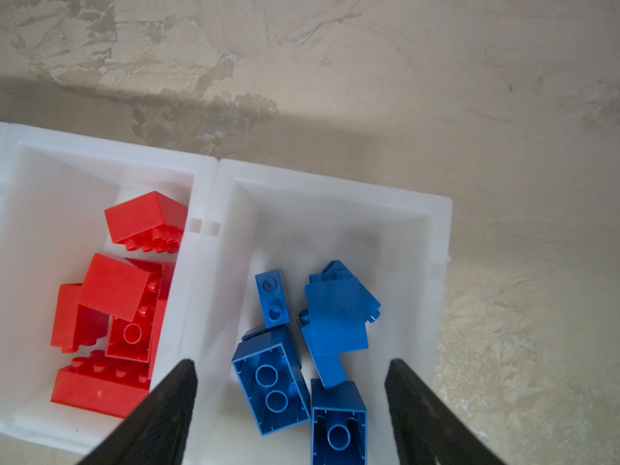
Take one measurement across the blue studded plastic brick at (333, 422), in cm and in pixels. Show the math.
Actual size ≈ 3.2 cm
Endpoints: (312, 422), (366, 422)
Apparent size = 366 - 312 = 54 px
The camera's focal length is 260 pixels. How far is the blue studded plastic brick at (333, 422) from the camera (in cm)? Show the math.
Distance = focal length * actual size / apparent size = 260 * 3.2 / 54 = 15.4 cm
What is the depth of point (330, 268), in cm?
17.5
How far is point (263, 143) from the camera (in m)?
0.221
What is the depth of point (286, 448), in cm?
17.4
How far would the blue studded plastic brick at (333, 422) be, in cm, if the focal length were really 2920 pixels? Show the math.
Distance = focal length * actual size / apparent size = 2920 * 3.2 / 54 = 173.0 cm
